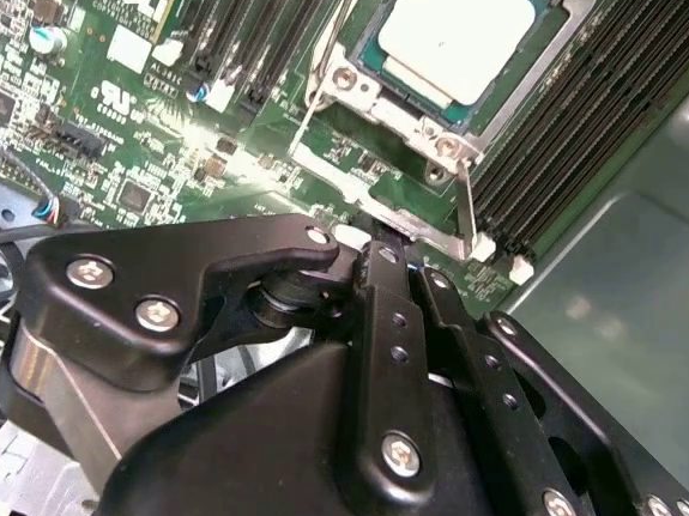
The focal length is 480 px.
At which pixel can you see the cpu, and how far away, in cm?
[454, 26], 16.1 cm

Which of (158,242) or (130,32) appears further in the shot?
(130,32)

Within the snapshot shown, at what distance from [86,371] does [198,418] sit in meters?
0.018

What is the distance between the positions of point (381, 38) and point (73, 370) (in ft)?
0.469

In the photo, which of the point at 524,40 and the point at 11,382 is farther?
the point at 524,40

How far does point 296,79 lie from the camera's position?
0.582 feet

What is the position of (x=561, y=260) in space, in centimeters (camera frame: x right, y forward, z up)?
(9.4, 20.3, -0.1)

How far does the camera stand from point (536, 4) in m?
0.160

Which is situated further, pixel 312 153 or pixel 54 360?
pixel 312 153

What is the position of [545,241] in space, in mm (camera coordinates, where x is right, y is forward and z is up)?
(89, 207, 7)

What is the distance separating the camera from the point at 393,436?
6.5 cm

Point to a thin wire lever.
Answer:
(307, 123)

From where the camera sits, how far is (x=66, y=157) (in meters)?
0.192

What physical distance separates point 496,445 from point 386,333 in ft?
0.084

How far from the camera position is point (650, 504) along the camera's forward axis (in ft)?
0.268

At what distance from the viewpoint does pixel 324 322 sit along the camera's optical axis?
0.380ft

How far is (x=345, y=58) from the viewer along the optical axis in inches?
6.71

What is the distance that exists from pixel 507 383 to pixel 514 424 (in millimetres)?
12

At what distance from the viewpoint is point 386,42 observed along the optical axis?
16.3cm
